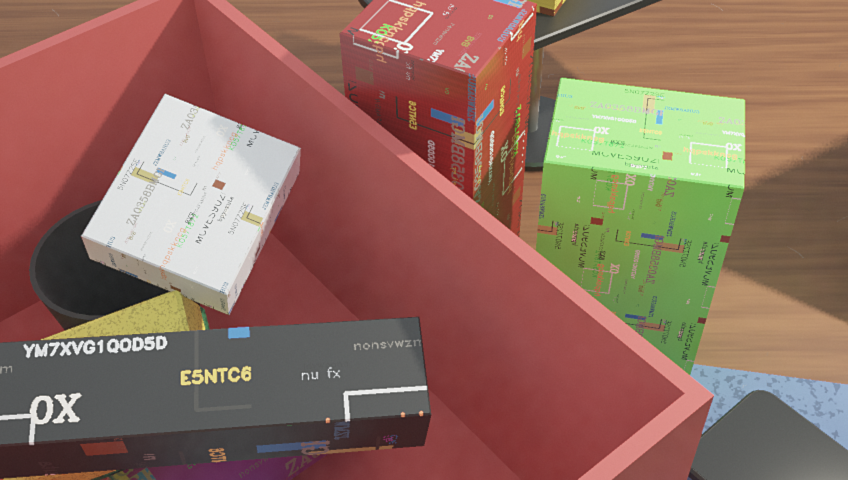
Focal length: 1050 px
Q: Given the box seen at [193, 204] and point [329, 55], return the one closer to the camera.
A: the box seen at [193, 204]
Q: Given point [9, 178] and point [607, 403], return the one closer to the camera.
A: point [607, 403]
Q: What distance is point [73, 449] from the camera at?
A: 44 cm
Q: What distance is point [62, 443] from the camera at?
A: 44 cm
